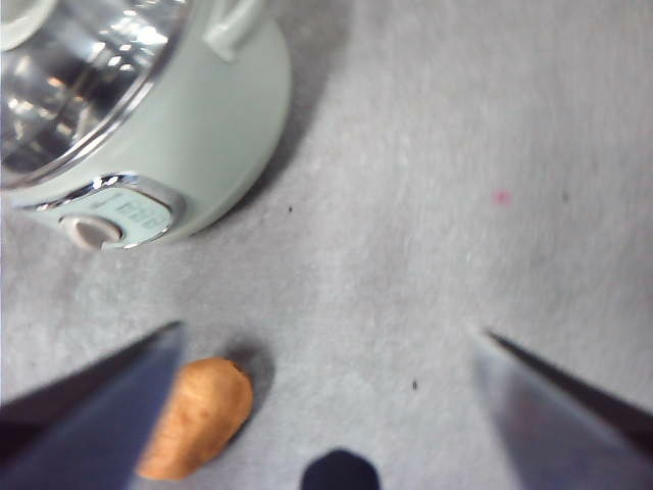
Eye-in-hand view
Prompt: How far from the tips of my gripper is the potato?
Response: 7.9 inches.

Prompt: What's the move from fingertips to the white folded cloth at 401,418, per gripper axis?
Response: Can't see any white folded cloth.

